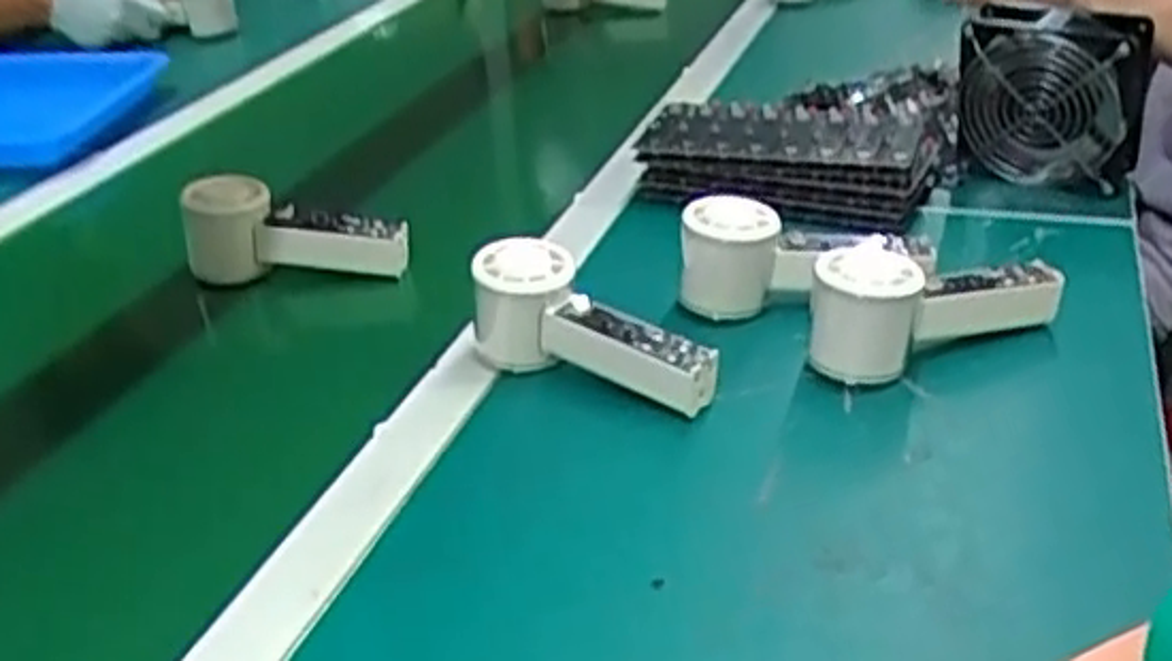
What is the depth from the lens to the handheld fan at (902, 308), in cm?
67.7
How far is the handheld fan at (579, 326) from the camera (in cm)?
65.4
